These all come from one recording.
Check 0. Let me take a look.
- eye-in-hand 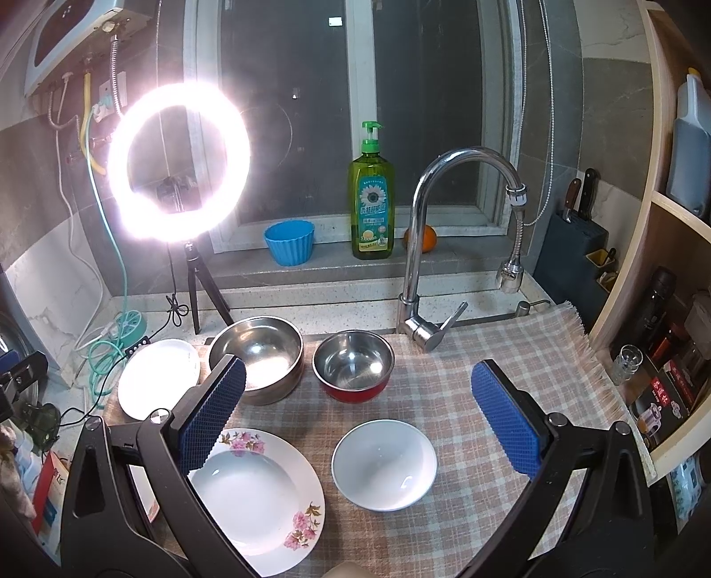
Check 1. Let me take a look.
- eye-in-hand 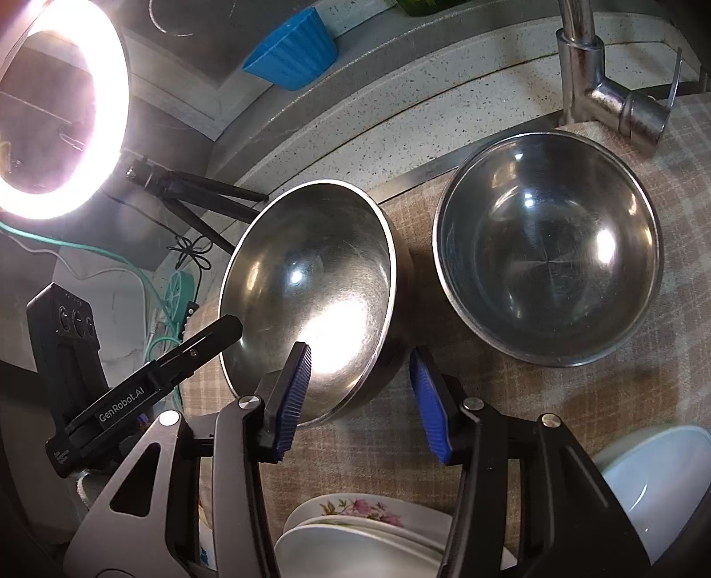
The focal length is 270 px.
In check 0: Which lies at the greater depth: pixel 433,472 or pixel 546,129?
Pixel 546,129
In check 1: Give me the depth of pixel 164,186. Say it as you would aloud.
Twenty-three centimetres
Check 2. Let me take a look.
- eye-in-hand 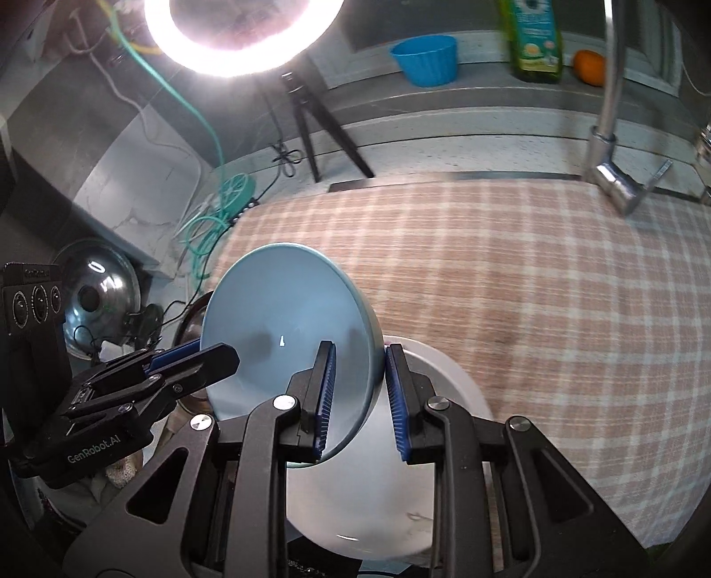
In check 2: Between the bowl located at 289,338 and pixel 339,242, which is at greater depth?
Pixel 339,242
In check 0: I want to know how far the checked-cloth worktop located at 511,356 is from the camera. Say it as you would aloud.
Forty-one centimetres
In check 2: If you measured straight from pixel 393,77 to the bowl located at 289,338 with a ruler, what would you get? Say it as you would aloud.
Forty-nine centimetres
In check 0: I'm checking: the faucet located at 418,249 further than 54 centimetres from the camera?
No
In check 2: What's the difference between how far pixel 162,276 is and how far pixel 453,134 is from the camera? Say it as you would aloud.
Seventeen centimetres
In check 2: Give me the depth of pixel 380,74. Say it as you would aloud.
Forty-two centimetres
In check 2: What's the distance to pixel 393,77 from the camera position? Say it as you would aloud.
Forty centimetres
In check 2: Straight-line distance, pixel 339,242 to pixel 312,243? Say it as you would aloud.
Four centimetres
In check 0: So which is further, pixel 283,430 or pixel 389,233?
Pixel 389,233
